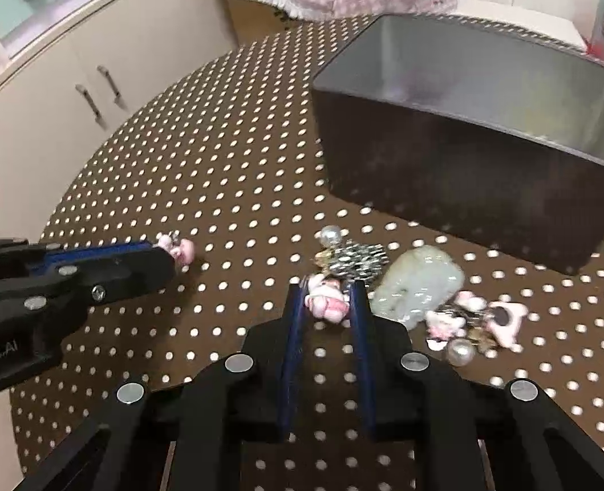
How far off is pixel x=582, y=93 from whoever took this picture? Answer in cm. 13.9
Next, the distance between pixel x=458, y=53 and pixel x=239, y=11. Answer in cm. 95.8
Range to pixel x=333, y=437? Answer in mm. 125
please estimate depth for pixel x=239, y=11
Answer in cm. 87.7
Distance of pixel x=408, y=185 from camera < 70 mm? Nope.
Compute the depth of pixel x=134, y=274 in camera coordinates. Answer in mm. 127
